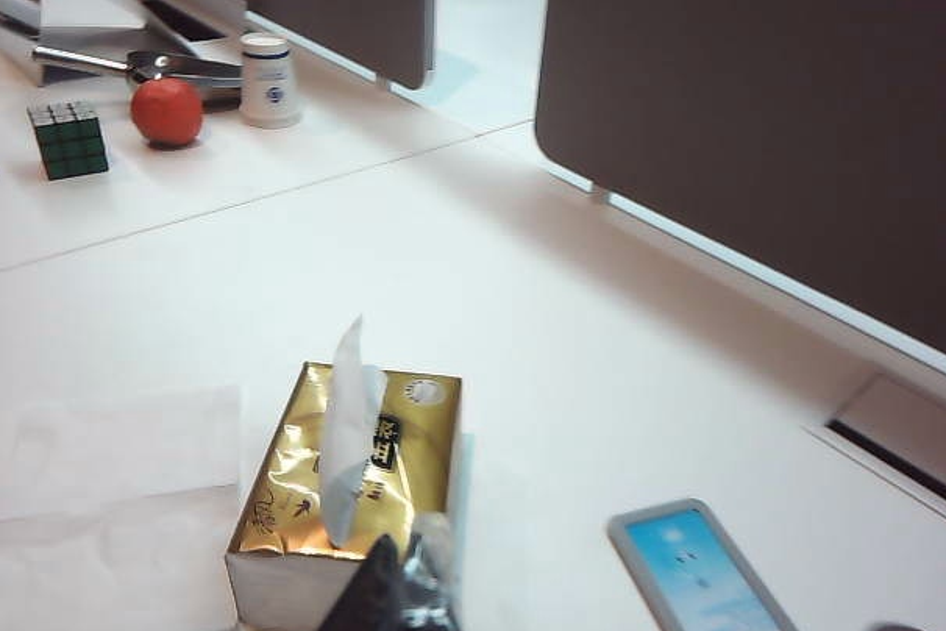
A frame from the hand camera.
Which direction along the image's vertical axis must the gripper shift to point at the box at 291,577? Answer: down
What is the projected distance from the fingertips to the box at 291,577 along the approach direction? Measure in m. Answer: 0.142 m
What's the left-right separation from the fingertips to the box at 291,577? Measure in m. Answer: 0.077 m to the left
